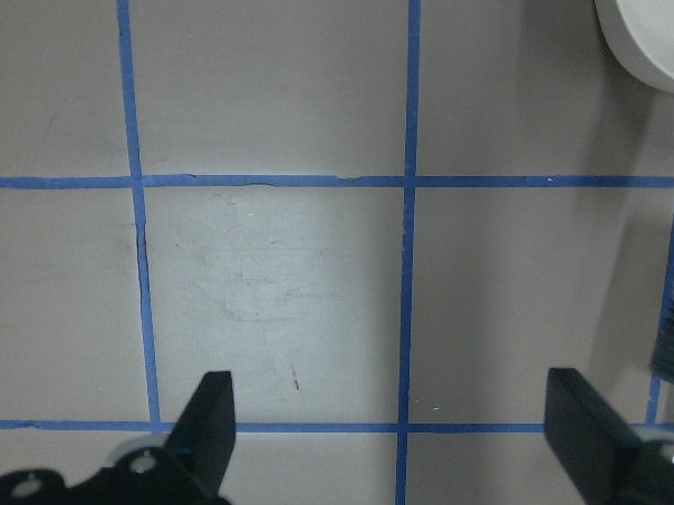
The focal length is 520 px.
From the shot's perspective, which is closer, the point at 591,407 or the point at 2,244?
the point at 591,407

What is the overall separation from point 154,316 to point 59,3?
0.274 metres

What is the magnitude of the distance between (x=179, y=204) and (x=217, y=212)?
34mm

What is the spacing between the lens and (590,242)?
1.509 ft

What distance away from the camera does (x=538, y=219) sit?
457 millimetres

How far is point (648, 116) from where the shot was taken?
1.434 feet

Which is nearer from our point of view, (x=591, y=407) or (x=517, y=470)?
(x=591, y=407)

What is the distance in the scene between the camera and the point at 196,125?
44.8 cm

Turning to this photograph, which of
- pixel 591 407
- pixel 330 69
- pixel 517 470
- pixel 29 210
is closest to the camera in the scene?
pixel 591 407

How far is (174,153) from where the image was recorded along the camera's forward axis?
45.4 cm

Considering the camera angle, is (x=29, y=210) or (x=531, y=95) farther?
(x=29, y=210)

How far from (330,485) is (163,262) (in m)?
0.271

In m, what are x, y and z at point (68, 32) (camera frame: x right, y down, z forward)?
(-0.222, -0.182, 0.436)

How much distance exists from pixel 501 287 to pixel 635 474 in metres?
0.390

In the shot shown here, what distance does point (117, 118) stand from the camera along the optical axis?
449 mm

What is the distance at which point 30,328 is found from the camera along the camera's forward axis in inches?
19.34

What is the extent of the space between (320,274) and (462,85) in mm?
204

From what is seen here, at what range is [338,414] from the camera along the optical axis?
0.501 meters

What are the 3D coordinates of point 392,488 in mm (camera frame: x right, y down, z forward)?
(55, 235, 516)

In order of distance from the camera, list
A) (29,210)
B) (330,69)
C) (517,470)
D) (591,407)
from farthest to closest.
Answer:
(517,470) > (29,210) > (330,69) > (591,407)

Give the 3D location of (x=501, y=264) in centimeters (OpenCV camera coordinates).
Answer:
(14.8, 1.1, 46.6)

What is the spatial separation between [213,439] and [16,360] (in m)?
0.466

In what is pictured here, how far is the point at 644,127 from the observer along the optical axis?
1.440ft
